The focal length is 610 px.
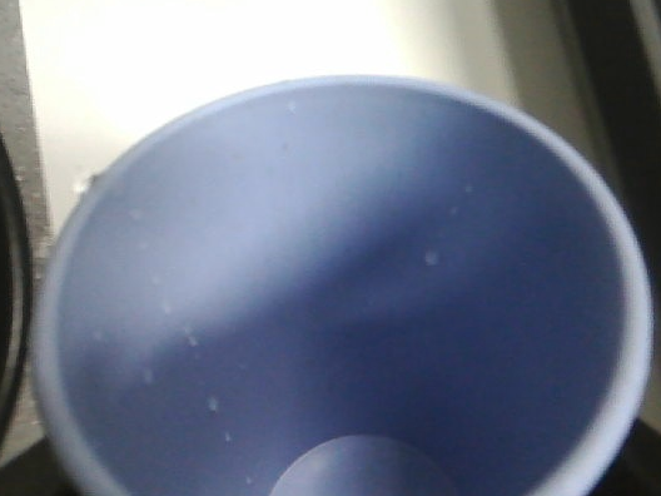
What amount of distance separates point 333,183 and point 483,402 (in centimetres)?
5.6

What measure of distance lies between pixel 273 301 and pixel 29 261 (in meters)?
0.069

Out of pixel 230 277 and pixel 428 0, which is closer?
pixel 230 277

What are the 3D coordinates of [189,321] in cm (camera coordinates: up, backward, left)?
(-1.3, -11.4, 2.6)

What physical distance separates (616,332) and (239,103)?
0.244 ft

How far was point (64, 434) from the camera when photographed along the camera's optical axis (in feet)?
0.247

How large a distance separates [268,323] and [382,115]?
0.051 meters

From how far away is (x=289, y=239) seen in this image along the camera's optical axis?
13.1 centimetres

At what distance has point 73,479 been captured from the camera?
2.87 inches

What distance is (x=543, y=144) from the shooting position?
0.336ft

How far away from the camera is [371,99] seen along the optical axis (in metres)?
0.118

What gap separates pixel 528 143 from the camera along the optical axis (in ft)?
0.344

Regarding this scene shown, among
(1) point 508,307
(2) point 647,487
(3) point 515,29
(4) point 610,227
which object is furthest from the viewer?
(3) point 515,29

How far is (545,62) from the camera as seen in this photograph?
0.297 m

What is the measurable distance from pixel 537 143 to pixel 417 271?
1.65 inches

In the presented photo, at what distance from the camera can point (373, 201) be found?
5.11 inches

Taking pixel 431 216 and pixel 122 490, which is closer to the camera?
pixel 122 490

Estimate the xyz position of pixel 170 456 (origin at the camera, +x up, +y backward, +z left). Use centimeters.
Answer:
(-2.8, -8.5, 2.2)

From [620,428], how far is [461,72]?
10.46 inches

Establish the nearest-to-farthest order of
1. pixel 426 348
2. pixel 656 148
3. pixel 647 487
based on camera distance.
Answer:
pixel 647 487 → pixel 426 348 → pixel 656 148

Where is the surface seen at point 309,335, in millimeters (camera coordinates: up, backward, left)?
(-21, -146, 5)

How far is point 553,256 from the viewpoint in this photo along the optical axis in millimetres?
101

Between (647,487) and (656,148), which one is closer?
(647,487)
